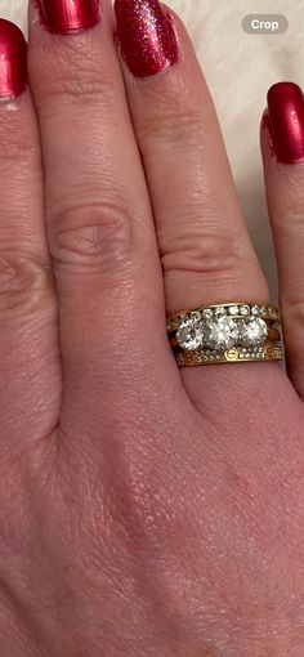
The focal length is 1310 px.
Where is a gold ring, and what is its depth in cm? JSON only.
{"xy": [226, 334], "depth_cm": 24.3}
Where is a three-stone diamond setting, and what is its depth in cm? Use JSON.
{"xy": [222, 329], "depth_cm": 24.3}
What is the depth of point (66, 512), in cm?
24.1
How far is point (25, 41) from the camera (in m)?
0.26
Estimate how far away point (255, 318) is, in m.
0.25
